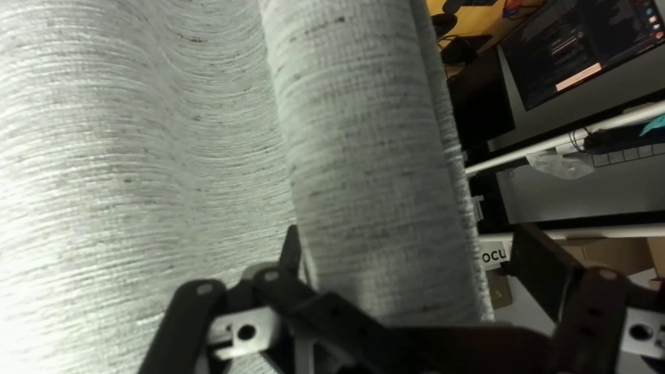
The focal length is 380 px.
* **the lit screen seen at (x=582, y=43) or the curtain seen at (x=129, y=156) farther away:** The lit screen
* **direct distance the curtain seen at (x=129, y=156)–the lit screen seen at (x=582, y=43):** 146.5 cm
* **the spot at pixel (x=239, y=341) → the spot at pixel (x=635, y=142) length:** 139.0 cm
* **proximity winner the spot at pixel (x=41, y=348) vs the spot at pixel (x=239, y=341):** The spot at pixel (x=239, y=341)
* **the spot at pixel (x=314, y=137) depth from viewpoint:** 13.4 cm
